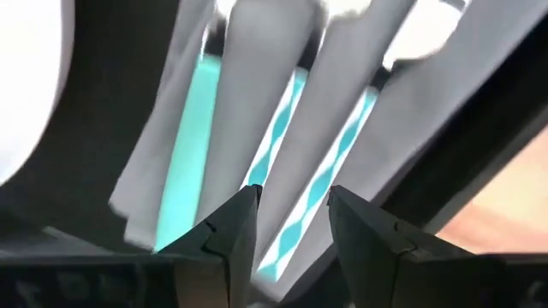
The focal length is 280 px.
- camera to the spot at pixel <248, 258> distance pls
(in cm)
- Roughly 8.7 centimeters
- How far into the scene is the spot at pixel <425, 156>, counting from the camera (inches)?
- Roughly 6.5 inches
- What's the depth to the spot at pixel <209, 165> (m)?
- Roughly 0.162 meters
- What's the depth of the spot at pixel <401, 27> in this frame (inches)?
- Roughly 5.3 inches
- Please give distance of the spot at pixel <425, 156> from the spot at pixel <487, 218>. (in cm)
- Roughly 9.3 centimeters
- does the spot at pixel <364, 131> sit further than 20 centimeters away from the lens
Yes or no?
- No
